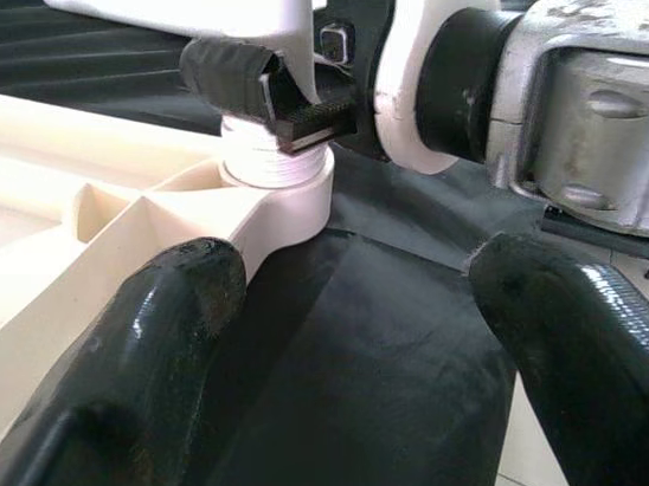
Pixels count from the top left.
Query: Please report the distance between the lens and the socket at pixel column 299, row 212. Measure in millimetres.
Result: 254 mm
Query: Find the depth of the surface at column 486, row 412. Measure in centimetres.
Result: 20.7 cm
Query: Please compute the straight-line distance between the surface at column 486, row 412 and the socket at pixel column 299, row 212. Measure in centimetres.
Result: 13.2 cm
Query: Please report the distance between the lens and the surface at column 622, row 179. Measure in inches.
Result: 4.3 in
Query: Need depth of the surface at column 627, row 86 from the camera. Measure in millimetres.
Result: 99 mm
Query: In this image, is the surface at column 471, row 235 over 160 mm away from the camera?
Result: yes
